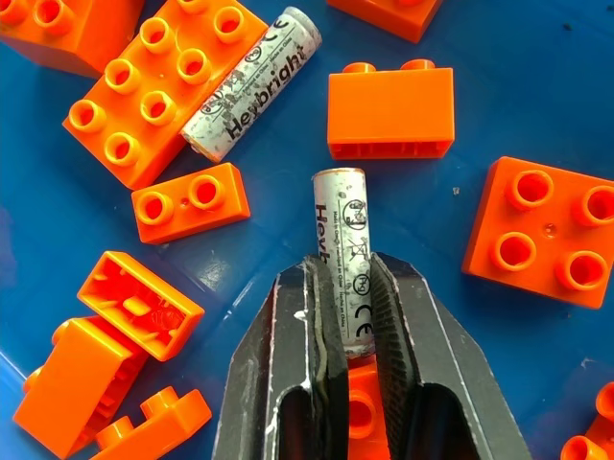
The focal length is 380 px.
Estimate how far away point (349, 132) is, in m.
0.097
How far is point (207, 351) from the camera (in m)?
0.110
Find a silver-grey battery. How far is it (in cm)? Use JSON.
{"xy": [340, 189], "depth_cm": 9.1}
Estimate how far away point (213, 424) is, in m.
0.107
